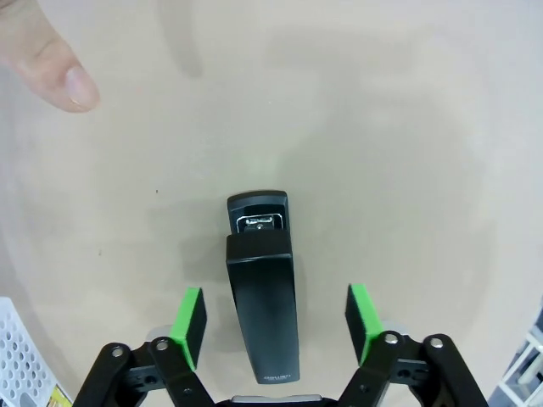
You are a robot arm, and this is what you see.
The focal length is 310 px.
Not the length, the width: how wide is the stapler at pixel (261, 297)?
2.6 cm
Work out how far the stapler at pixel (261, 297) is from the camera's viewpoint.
I'd say 12.9 cm.
